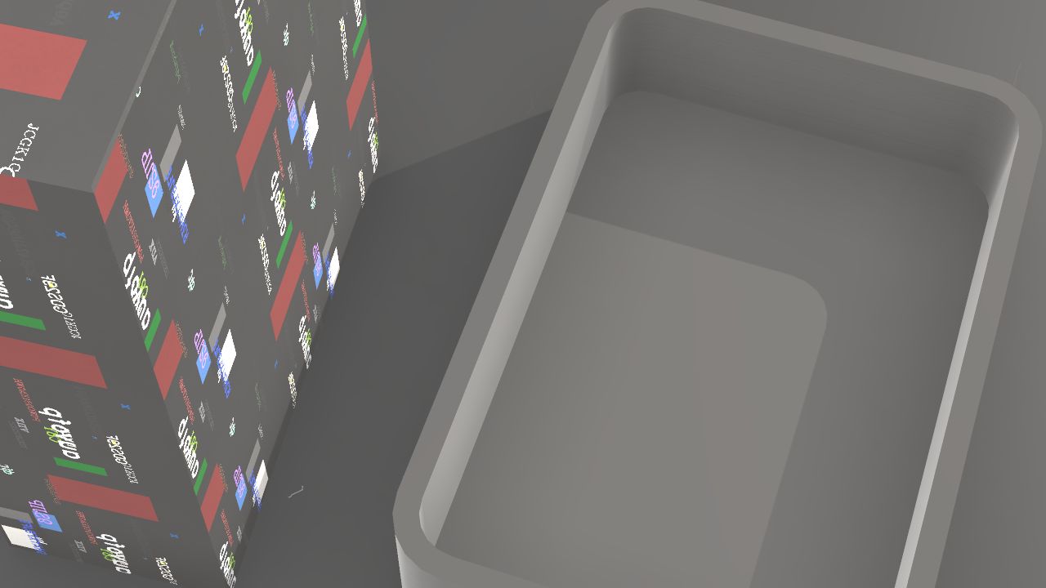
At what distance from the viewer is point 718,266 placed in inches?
23.89

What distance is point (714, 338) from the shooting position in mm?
593

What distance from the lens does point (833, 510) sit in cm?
56.3

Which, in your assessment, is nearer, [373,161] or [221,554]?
[221,554]

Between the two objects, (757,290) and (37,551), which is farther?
(757,290)

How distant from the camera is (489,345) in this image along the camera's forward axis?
1.810 ft

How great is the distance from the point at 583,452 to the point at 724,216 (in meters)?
0.097

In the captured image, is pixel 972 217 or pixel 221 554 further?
pixel 972 217

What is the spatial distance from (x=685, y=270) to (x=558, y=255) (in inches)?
1.59

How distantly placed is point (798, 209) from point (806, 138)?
0.094 feet

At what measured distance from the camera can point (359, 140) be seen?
59.7 cm

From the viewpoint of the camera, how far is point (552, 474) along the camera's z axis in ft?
1.867

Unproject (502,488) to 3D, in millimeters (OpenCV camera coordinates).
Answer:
(-6, 58, 567)

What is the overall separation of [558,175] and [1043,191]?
16.5cm

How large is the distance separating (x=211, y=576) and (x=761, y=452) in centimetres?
16.6

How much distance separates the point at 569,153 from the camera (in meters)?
0.594

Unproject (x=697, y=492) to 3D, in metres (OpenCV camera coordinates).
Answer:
(0.052, 0.059, 0.566)

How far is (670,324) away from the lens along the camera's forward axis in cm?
59.6

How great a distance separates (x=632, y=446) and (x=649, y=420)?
0.010 m

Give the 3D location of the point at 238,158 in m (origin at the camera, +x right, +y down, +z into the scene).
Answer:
(-0.070, -0.033, 0.468)

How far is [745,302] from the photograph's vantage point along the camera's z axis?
600 mm
